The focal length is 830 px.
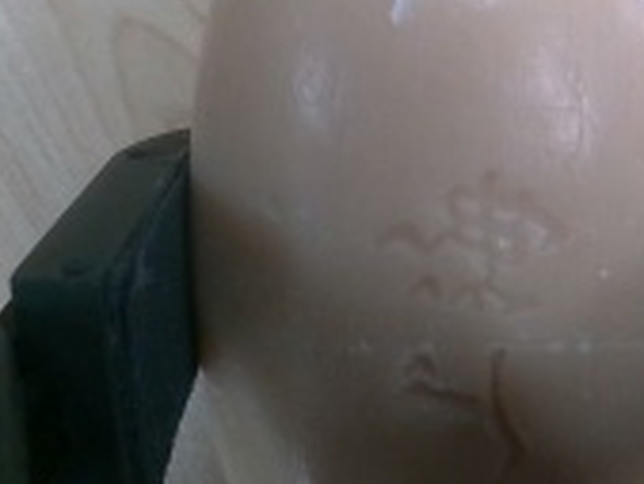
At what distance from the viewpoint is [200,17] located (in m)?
0.118

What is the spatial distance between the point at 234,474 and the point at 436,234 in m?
0.040

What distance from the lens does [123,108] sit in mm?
122

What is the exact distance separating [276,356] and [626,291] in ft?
0.117

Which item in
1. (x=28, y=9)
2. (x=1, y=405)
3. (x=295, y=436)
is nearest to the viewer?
(x=1, y=405)

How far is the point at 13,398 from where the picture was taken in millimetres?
67

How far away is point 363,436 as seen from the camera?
0.278ft

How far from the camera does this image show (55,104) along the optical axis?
12.3 cm

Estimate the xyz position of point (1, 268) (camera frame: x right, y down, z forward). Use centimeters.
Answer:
(-4.8, 0.4, 13.1)

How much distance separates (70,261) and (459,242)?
0.035 metres

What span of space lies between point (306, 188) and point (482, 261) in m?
0.018

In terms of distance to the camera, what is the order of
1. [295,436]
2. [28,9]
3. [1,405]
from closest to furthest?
[1,405]
[295,436]
[28,9]

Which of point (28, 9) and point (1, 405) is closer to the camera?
point (1, 405)

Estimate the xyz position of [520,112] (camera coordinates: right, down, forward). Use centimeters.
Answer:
(1.8, -1.2, 7.4)

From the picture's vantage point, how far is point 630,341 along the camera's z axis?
8.0cm

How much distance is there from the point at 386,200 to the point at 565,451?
1.24 inches

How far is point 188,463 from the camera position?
137mm

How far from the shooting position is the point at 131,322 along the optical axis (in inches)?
2.98

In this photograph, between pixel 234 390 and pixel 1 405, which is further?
pixel 234 390

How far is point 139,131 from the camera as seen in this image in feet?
0.404

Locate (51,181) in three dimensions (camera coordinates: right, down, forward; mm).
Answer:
(-40, -9, 126)

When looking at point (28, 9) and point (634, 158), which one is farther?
point (28, 9)
